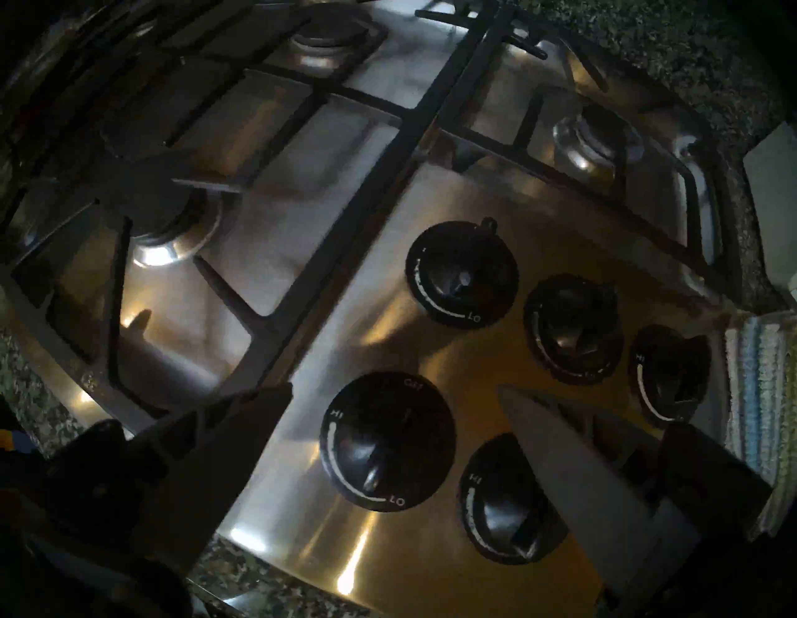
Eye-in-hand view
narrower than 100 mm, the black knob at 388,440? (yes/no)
yes
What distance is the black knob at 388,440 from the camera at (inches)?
5.4 in
